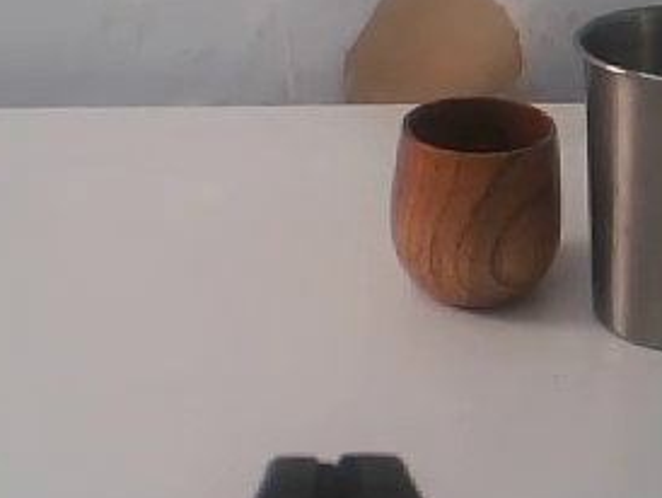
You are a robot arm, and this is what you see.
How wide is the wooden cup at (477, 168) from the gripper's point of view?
6.9 centimetres
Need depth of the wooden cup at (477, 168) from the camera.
46.9 centimetres
